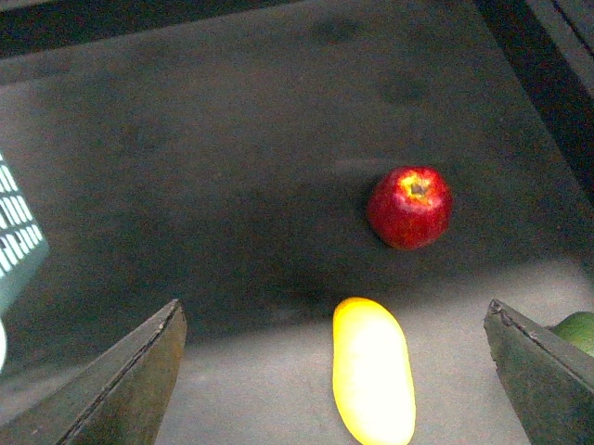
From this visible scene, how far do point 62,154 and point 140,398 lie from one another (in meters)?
0.477

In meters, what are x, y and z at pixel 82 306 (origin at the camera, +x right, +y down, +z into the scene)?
(-0.215, 0.080, 0.367)

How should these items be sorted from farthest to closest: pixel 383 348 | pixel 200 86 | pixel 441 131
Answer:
1. pixel 200 86
2. pixel 441 131
3. pixel 383 348

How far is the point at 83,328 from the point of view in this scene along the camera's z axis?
1.170ft

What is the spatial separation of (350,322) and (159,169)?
28.3 centimetres

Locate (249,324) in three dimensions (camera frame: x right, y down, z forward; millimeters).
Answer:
(-45, 92, 345)

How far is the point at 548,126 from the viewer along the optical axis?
395 mm

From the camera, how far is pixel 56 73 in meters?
0.523

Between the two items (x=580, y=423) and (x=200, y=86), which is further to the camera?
(x=200, y=86)

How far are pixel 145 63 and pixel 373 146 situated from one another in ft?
1.126

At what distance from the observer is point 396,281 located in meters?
0.346

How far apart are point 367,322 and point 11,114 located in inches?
21.26

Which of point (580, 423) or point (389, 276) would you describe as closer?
point (580, 423)

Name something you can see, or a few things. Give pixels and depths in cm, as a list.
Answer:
- desk (231, 139): 43.7 cm
- red apple (410, 206): 30.5 cm
- mango (373, 371): 27.5 cm

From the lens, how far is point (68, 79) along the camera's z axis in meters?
0.516

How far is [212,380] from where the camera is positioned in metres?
0.327

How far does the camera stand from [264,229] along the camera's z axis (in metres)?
0.383

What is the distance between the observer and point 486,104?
419 mm
